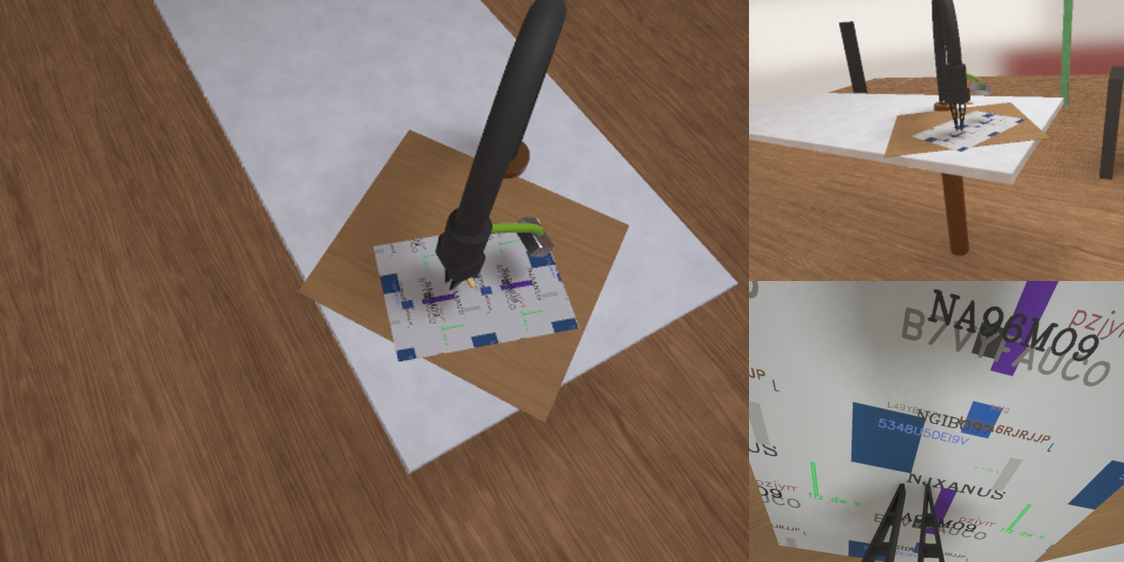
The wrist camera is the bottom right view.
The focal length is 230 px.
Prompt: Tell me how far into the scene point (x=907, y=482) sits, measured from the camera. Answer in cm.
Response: Around 13.7 cm.

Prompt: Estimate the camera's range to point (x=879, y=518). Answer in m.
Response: Around 0.161 m.

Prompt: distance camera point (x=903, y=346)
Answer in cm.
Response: Around 8.8 cm.

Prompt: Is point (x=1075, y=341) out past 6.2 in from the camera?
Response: No.

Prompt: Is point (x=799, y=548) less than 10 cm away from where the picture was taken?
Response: No.

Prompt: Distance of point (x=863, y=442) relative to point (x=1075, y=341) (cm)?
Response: Around 10.4 cm.

